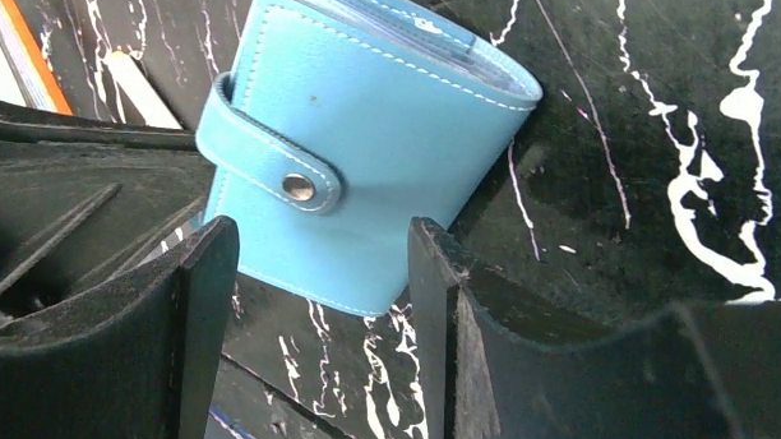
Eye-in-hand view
Distance from the fingertips to the card holder near (368, 109): 0.035 m.
